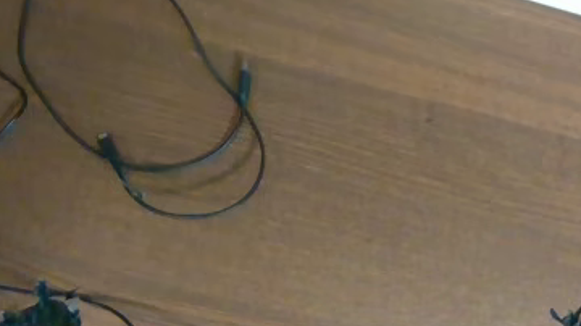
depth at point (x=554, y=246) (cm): 49.6
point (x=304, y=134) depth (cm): 50.9
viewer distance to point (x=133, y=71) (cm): 51.4
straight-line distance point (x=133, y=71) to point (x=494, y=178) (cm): 36.9
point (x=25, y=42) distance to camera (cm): 51.5
